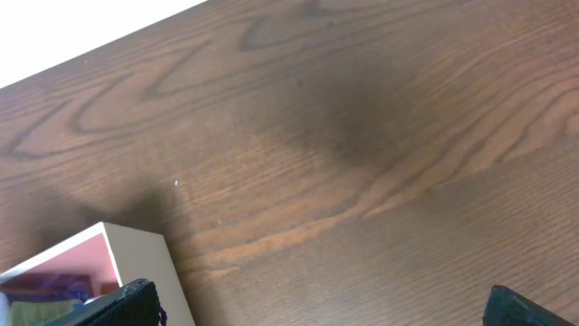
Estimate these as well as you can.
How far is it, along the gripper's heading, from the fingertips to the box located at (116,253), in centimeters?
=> The box located at (116,253): 16.0 centimeters.
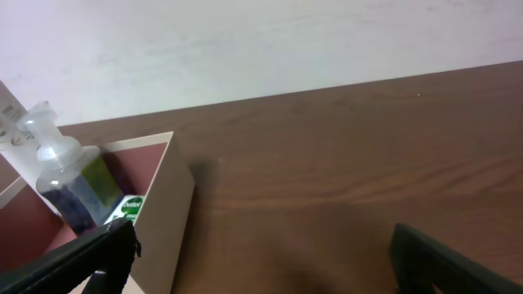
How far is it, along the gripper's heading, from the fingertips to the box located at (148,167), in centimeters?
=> The box located at (148,167): 25.7 centimeters.
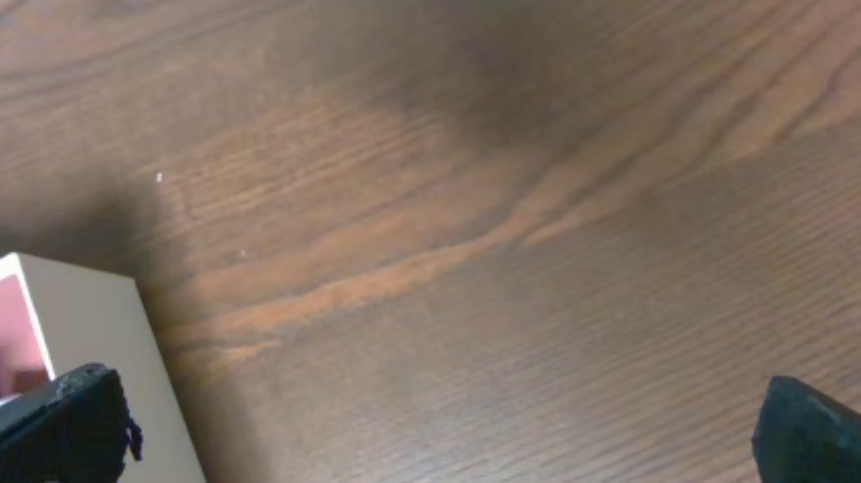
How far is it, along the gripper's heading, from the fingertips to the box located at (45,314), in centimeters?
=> The box located at (45,314): 16.0 centimeters.
